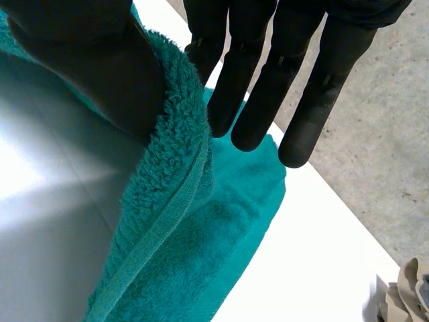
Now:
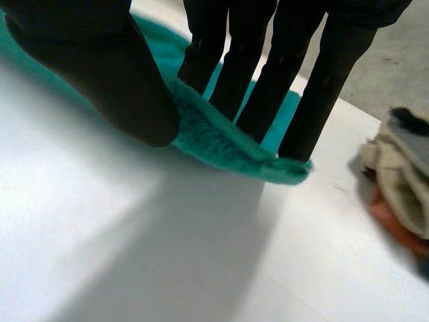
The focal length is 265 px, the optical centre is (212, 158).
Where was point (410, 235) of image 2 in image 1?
out of view
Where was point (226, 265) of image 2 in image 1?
out of view
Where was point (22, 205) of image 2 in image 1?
out of view
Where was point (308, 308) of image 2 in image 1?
out of view
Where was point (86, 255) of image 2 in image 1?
out of view
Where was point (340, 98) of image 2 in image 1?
[350, 210]
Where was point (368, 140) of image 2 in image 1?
[377, 276]
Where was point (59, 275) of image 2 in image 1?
out of view
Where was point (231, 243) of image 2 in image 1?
out of view
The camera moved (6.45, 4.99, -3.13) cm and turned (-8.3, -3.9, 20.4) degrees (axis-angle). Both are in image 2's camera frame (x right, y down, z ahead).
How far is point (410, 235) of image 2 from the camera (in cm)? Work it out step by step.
Same point in image 1: out of view, so can't triangulate
Estimated depth: about 23.2 cm
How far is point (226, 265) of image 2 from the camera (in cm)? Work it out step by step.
Same point in image 1: out of view, so can't triangulate
Estimated depth: about 16.4 cm
